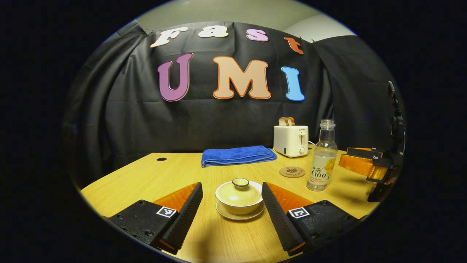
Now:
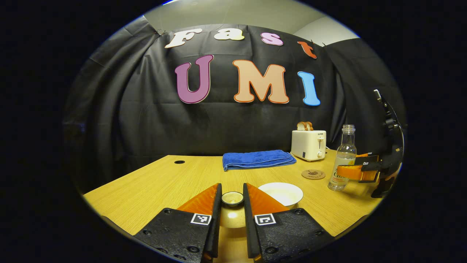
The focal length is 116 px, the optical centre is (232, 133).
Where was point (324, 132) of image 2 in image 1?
[305, 127]
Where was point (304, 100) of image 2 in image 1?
[287, 95]
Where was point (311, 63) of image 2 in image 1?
[296, 58]
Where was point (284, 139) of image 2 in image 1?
[267, 135]
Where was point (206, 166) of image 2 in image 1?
[186, 163]
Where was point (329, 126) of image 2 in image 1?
[314, 121]
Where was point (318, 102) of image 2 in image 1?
[302, 97]
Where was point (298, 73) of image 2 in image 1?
[282, 68]
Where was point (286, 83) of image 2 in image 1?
[269, 78]
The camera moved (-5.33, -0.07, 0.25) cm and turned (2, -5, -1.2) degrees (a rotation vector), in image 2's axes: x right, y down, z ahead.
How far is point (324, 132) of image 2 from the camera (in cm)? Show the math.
Same point in image 1: (305, 127)
Lens distortion: too large to triangulate
Estimated depth ≈ 41.2 cm
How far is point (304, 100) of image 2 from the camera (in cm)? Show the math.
Same point in image 1: (287, 95)
Lens distortion: too large to triangulate
Estimated depth ≈ 62.9 cm
